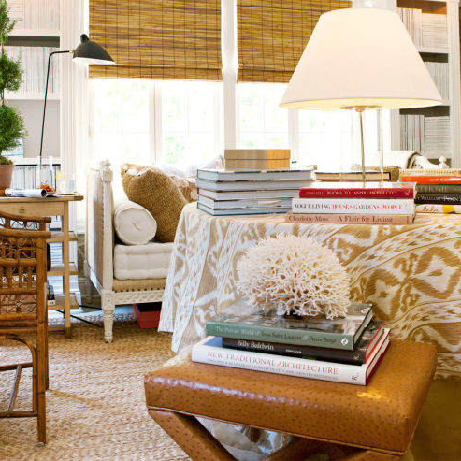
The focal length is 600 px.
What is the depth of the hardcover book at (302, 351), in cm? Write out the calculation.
Endpoints: (221, 345), (384, 327)
Physical size ≈ 29.9 cm
Size in pixels = √((384 − 221)² + (345 − 327)²) = 164 px
Distance from the camera = focal length × physical size / size in pixels = 600 × 29.9 / 164 = 109.4 cm
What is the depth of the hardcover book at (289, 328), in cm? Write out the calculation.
Endpoints: (205, 322), (367, 327)
Physical size ≈ 30.1 cm
Size in pixels = √((367 − 205)² + (327 − 322)²) = 162 px
Distance from the camera = focal length × physical size / size in pixels = 600 × 30.1 / 162 = 111.5 cm
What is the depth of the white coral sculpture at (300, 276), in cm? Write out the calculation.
Endpoints: (237, 276), (349, 276)
Physical size ≈ 21.3 cm
Size in pixels = 349 − 237 = 112 px
Distance from the camera = focal length × physical size / size in pixels = 600 × 21.3 / 112 = 114.1 cm
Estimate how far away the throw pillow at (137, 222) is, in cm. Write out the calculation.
Endpoints: (128, 199), (128, 245)
Physical size ≈ 23.5 cm
Size in pixels = 245 − 199 = 46 px
Distance from the camera = focal length × physical size / size in pixels = 600 × 23.5 / 46 = 306.5 cm
